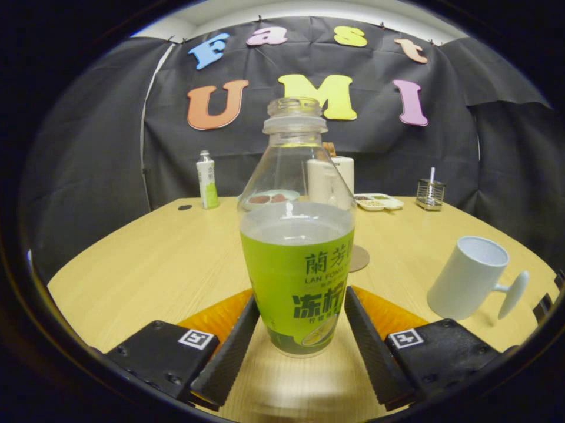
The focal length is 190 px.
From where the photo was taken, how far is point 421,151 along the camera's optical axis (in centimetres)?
64.7

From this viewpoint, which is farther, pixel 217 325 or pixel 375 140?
pixel 375 140

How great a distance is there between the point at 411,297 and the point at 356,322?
0.13m

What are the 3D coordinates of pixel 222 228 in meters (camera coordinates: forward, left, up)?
(0.411, 0.135, -0.042)

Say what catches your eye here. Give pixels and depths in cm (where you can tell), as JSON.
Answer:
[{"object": "uncapped bottle", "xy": [296, 247], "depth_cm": 7.2}, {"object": "cup", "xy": [467, 277]}, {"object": "tabletop", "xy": [158, 264], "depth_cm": 24.7}, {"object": "coaster", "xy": [359, 258], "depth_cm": 25.8}]

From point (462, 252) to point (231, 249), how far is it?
1.059 feet

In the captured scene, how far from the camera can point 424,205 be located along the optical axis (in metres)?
0.48

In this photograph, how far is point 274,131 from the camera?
8.1cm

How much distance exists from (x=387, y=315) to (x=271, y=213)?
3.68 inches

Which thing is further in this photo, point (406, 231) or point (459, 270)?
point (406, 231)

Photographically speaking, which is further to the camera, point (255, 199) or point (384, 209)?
point (384, 209)

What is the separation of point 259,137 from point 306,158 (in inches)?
27.90

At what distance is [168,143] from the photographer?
700mm

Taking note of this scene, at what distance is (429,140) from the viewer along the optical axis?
62.3cm

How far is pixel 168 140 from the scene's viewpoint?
0.70 meters

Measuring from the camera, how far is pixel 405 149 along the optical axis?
65.8cm

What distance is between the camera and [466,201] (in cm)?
64.7

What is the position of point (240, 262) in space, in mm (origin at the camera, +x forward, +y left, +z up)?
(269, 64, -86)
